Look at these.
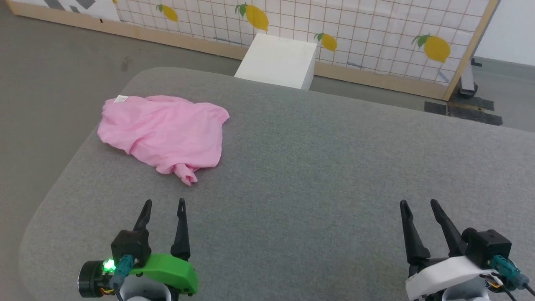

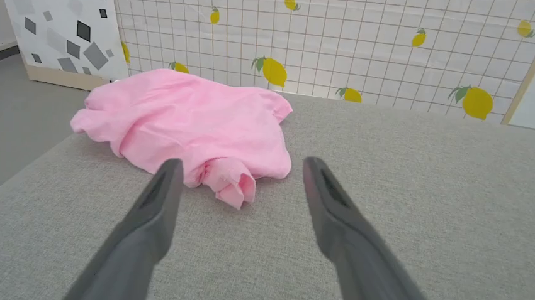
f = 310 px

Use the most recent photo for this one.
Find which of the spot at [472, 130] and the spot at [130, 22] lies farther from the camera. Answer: the spot at [130, 22]
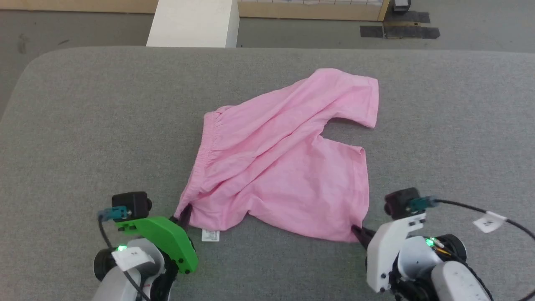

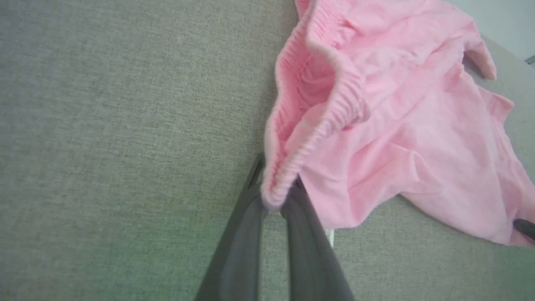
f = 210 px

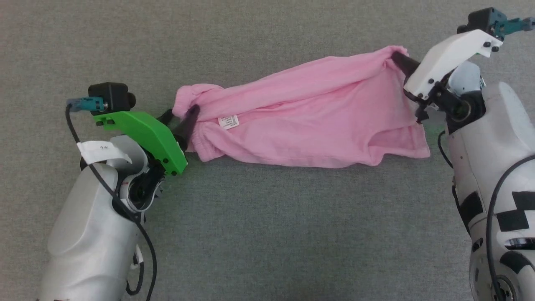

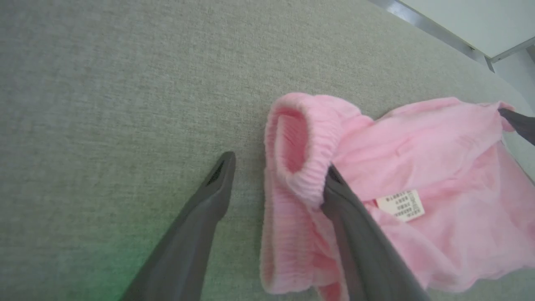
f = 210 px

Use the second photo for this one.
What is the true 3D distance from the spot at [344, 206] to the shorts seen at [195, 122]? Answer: 0.224m
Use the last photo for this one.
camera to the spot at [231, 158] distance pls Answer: 0.100m
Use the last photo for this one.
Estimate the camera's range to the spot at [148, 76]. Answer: 0.103m
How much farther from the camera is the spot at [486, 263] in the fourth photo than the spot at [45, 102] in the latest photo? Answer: 0.077m
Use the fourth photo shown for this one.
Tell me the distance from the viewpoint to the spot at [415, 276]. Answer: 0.138m
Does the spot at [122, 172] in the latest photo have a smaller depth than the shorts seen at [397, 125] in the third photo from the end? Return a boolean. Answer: true
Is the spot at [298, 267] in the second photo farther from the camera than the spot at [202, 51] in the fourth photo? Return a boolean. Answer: true
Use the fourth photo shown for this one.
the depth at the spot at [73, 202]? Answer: 0.096m
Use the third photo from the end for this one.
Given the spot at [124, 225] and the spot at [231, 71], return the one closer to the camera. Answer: the spot at [124, 225]
